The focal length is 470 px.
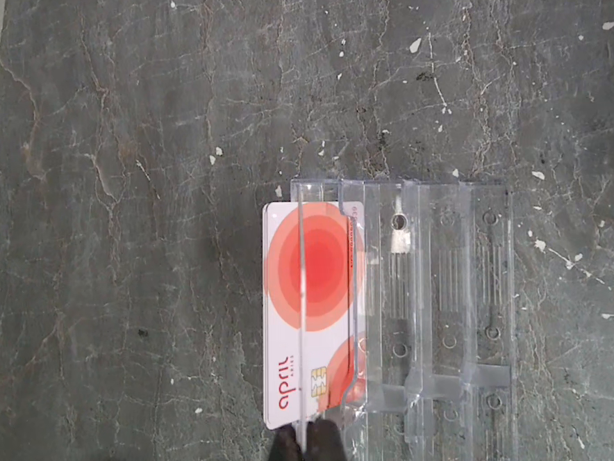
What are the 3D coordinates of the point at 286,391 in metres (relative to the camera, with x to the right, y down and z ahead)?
(-0.009, 0.062, 0.203)

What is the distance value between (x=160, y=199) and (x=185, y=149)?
0.04 meters

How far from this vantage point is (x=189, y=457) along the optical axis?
339 mm

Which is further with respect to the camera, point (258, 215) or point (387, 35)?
point (258, 215)

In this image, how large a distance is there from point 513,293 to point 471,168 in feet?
0.23

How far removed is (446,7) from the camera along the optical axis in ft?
0.90

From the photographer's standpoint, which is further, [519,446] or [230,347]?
[230,347]

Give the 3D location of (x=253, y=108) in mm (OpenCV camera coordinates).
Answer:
(-36, -79, 312)

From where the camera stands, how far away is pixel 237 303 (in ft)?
1.06

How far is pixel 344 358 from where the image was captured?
8.77 inches

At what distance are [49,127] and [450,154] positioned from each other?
30.4 centimetres

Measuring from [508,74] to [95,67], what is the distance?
293mm

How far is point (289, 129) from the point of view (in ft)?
1.00

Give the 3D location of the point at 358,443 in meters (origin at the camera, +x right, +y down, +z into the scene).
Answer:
(0.032, 0.122, 0.303)

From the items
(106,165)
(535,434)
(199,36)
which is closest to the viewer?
(535,434)

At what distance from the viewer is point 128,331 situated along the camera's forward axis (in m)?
0.35

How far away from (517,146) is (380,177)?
81 millimetres

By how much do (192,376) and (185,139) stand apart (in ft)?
0.51

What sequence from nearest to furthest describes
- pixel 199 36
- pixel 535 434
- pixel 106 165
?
1. pixel 535 434
2. pixel 199 36
3. pixel 106 165

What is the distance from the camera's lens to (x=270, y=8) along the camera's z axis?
30.5 centimetres

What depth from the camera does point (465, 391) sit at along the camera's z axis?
0.929 ft

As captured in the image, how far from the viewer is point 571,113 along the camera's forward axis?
258 millimetres

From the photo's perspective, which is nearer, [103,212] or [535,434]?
[535,434]
